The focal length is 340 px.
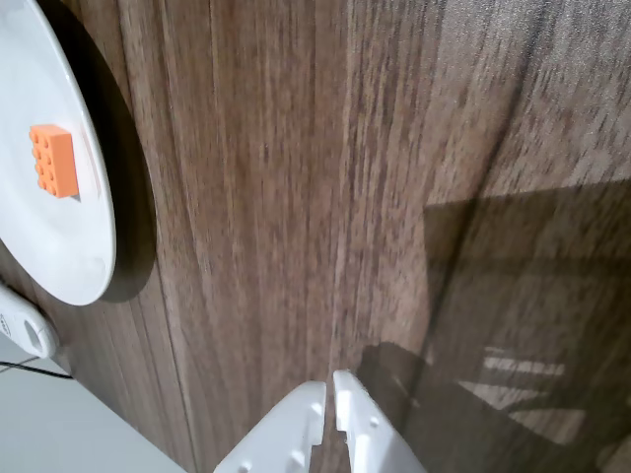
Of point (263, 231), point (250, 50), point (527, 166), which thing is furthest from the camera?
point (263, 231)

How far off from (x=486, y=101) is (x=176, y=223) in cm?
12.1

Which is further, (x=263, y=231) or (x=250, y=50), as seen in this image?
(x=263, y=231)

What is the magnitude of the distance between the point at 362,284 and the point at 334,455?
0.275 feet

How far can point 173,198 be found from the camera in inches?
5.77

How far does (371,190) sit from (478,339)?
0.050 meters

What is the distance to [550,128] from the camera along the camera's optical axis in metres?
0.070

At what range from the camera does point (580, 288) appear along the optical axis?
0.076 m

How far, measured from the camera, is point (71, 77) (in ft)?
0.402

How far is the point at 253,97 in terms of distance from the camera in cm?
10.8

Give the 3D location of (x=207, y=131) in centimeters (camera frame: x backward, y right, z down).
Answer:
(-12.3, -2.9, -4.6)

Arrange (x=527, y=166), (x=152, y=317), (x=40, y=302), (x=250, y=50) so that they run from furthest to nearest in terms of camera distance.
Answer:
1. (x=40, y=302)
2. (x=152, y=317)
3. (x=250, y=50)
4. (x=527, y=166)

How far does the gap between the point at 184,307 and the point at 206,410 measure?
67 mm

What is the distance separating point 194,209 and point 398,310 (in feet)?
0.292

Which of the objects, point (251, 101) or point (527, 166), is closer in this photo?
point (527, 166)

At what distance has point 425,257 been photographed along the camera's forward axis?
0.094 meters

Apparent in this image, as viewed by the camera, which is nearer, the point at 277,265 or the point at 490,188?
the point at 490,188

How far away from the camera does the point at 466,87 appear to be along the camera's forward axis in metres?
0.076

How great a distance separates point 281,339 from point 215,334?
41 mm

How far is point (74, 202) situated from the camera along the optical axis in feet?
0.564

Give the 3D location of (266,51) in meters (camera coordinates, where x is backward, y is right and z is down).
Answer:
(-0.100, -0.006, -0.060)

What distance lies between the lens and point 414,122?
0.084 m

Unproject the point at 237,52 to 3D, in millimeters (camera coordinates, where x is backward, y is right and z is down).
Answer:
(-105, -16, -63)
